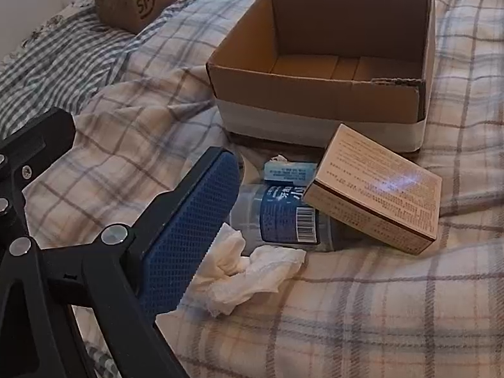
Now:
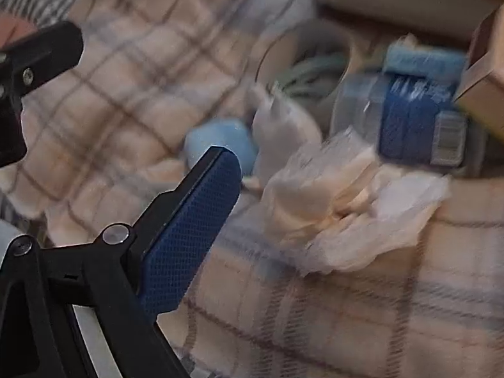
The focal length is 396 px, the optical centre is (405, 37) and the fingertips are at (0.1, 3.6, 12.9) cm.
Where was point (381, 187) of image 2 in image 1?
[255, 258]
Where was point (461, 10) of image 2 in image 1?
[323, 130]
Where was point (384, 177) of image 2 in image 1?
[259, 251]
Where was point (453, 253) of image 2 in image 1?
[305, 299]
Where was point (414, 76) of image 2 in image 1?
[284, 183]
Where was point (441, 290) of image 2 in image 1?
[295, 321]
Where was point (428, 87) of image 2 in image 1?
[292, 190]
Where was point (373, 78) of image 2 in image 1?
[257, 186]
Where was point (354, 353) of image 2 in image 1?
[246, 363]
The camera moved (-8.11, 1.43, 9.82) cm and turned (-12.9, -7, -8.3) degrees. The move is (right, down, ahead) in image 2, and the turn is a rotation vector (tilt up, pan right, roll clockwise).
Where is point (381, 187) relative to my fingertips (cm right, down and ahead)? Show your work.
Same point in image 1: (255, 258)
Lens distortion: too large to triangulate
Depth by eye ≈ 15.8 cm
Right of the camera ≈ -1.0 cm
Down from the camera ≈ 6.3 cm
Offset = (right, down, depth) - fingertips = (-1.0, 6.3, 15.8) - (0.1, 3.6, 12.9) = (-1.1, 2.7, 2.9) cm
If I closed now, would that point be between the fingertips? no
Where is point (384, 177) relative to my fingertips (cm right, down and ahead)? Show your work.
Same point in image 1: (259, 251)
Lens distortion: too large to triangulate
Depth by eye ≈ 16.2 cm
Right of the camera ≈ -0.9 cm
Down from the camera ≈ 6.0 cm
Offset = (right, down, depth) - fingertips = (-0.9, 6.0, 16.2) - (0.1, 3.6, 12.9) = (-1.0, 2.4, 3.3) cm
If I closed now, would that point be between the fingertips? no
